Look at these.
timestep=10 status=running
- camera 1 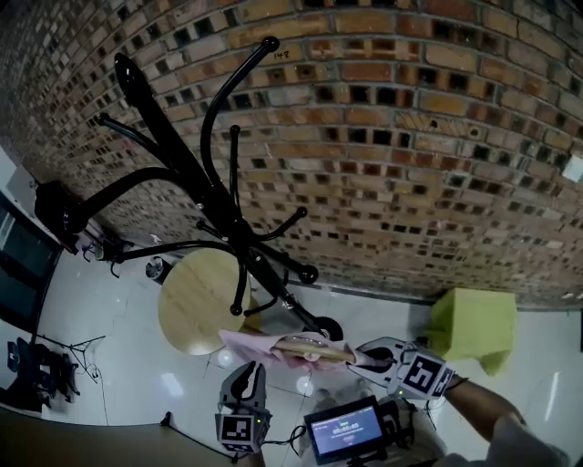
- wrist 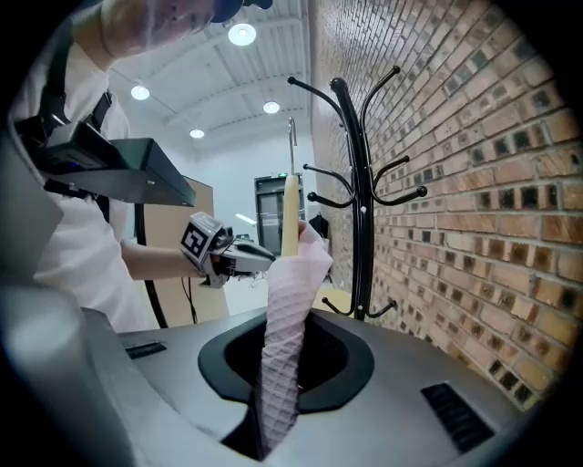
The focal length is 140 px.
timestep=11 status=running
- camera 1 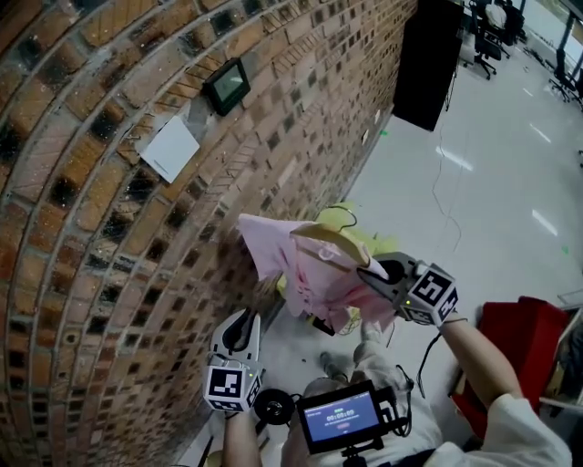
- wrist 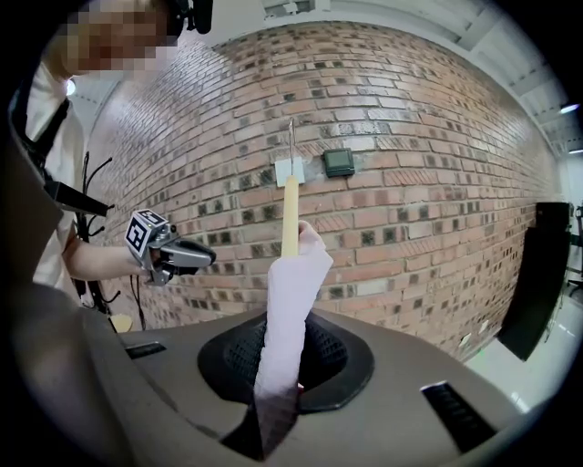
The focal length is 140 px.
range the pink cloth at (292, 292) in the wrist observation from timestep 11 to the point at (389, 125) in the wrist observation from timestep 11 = 0.61 m
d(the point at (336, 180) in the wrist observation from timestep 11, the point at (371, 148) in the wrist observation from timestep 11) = 0.17 m
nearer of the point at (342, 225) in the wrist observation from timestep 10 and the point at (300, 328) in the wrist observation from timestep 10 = the point at (300, 328) in the wrist observation from timestep 10
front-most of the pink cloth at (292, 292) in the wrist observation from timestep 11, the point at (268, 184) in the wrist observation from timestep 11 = the pink cloth at (292, 292) in the wrist observation from timestep 11
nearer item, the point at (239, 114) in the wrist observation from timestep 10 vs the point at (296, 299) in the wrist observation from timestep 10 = the point at (296, 299) in the wrist observation from timestep 10
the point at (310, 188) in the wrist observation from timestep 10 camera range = 3.67 m
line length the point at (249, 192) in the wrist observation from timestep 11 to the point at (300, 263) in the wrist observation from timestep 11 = 0.44 m
